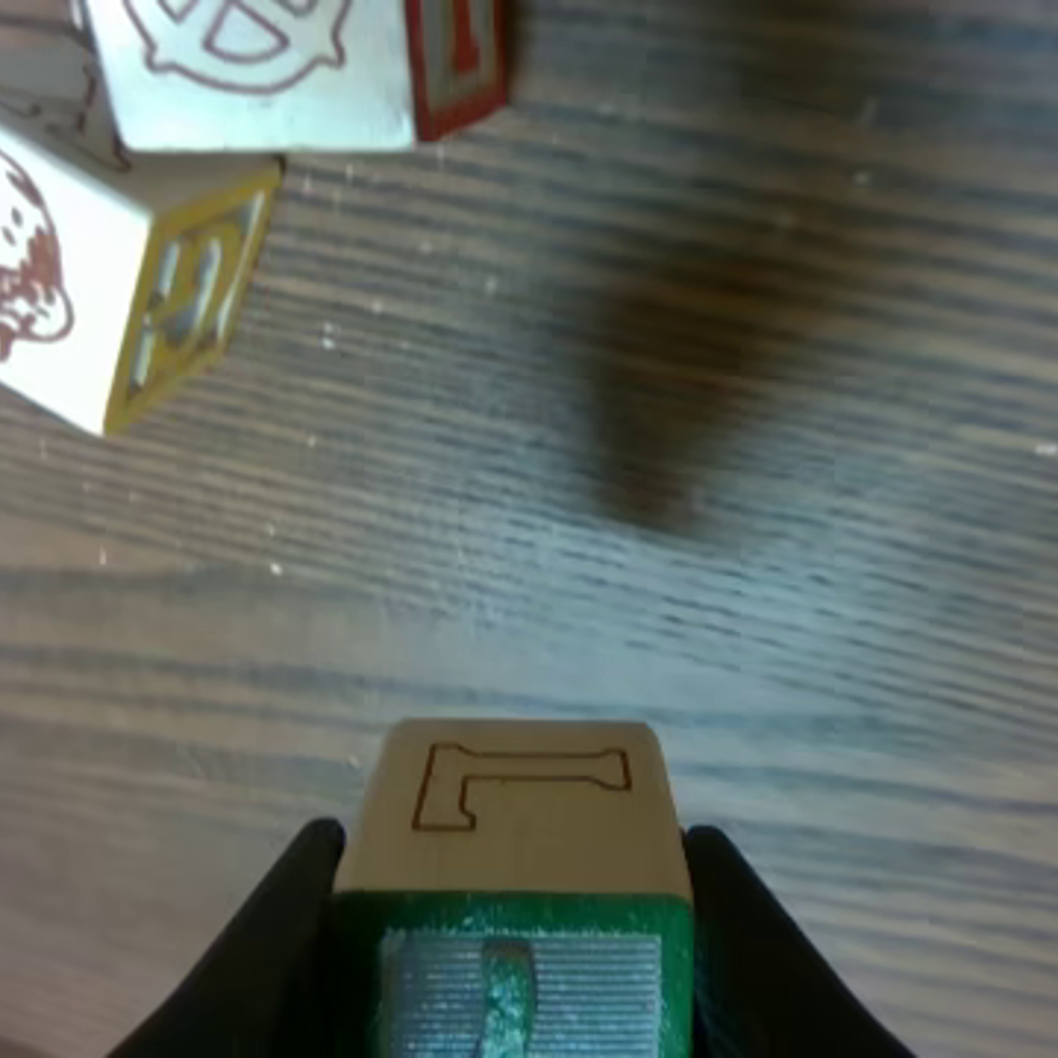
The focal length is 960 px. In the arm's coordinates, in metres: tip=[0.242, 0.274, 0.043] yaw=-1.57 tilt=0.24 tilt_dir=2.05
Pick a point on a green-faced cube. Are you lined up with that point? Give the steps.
Green-faced cube: at (509, 797)
Going straight down, the gripper lands at: (620, 586)
Error right in the image: about -0.003 m
Error up in the image: about 0.010 m (measured parallel to the ground, though from here the point appears below the landing spot)
Image right, in the arm's axes = (cos(yaw), sin(yaw)) = (cos(-1.57), sin(-1.57)) = (0.001, -1.000)
Image up, in the arm's axes = (-sin(yaw), cos(yaw)) = (1.000, 0.001)
Move = error right * image right + error up * image up = -0.003 * (0.001, -1.000) + 0.010 * (1.000, 0.001) = (0.010, 0.003) m
Target = tip + move = (0.242, 0.274) + (0.010, 0.003) = (0.252, 0.277) m
Length of the move = sqrt(0.010^2 + 0.003^2) = 0.010 m
Lined up (within 0.02 m)? 0.010 < 0.02, so yes
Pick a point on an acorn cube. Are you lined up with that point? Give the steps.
Acorn cube: at (24, 251)
Going straight down, the gripper lands at: (620, 586)
Error right in the image: about -0.061 m
Error up in the image: about 0.052 m
Image right, in the arm's axes = (cos(yaw), sin(yaw)) = (cos(-1.57), sin(-1.57)) = (0.001, -1.000)
Image up, in the arm's axes = (-sin(yaw), cos(yaw)) = (1.000, 0.001)
Move = error right * image right + error up * image up = -0.061 * (0.001, -1.000) + 0.052 * (1.000, 0.001) = (0.052, 0.061) m
Target = tip + move = (0.242, 0.274) + (0.052, 0.061) = (0.294, 0.335) m
Length of the move = sqrt(0.052^2 + 0.061^2) = 0.080 m
Lined up (within 0.02 m)? 0.080 >= 0.02, so no
